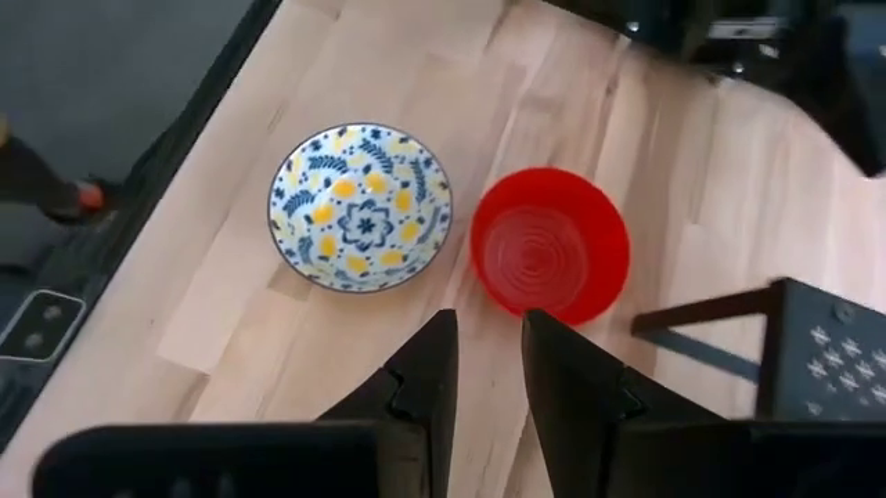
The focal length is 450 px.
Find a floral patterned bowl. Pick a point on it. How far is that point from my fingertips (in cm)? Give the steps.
Where the fingertips would meet: at (492, 327), depth ≈ 10.9 cm
Floral patterned bowl: at (359, 206), depth ≈ 34.6 cm
Forward = object depth − fingertip depth = 34.6 − 10.9 = 23.7 cm
Right of the fingertips ≈ -8.0 cm
Down from the fingertips ≈ -5.2 cm
Straight-line distance = √(forward² + right² + down²) = √(23.7² + (-8.0)² + (-5.2)²) = 25.5 cm
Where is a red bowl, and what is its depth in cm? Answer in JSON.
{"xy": [548, 245], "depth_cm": 36.4}
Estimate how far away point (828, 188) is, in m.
0.415
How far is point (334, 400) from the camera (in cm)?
31.7
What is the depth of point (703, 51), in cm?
42.5
